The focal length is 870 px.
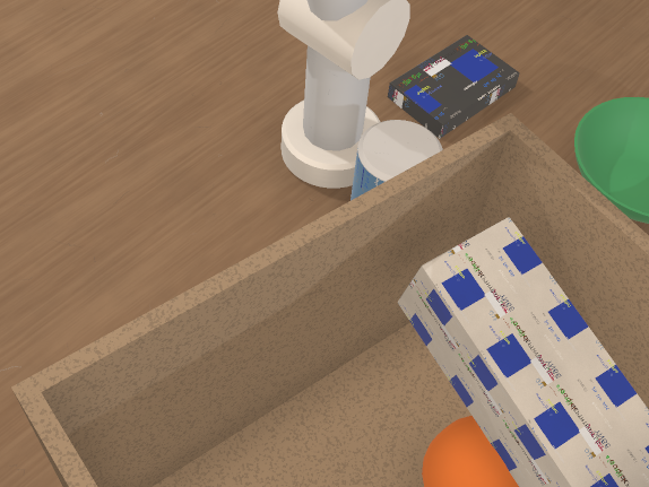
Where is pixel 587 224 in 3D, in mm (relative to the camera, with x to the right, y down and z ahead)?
(179, -13, 594)

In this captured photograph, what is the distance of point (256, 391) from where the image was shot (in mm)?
665

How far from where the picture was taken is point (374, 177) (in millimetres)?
734

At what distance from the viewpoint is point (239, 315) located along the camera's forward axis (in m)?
0.560

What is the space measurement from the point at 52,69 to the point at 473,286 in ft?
1.851

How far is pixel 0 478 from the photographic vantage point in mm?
671

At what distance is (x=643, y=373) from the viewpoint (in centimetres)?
61.8

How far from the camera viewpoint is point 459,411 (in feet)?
2.375

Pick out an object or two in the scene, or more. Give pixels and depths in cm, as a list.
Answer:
- bowl [635, 157]: 90.1 cm
- box [452, 86]: 91.9 cm

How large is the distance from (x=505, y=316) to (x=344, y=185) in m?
0.311

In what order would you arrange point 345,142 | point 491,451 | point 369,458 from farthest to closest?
point 345,142 → point 369,458 → point 491,451

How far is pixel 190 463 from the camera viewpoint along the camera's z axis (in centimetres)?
68.4

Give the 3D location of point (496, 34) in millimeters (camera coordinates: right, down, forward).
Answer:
(198, -241, 1006)

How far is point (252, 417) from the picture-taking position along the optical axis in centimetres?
69.9

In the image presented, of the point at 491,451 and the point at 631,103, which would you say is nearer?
the point at 491,451

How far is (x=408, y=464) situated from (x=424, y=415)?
4.6 centimetres

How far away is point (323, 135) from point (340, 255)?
0.260 m

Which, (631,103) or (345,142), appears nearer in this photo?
(345,142)
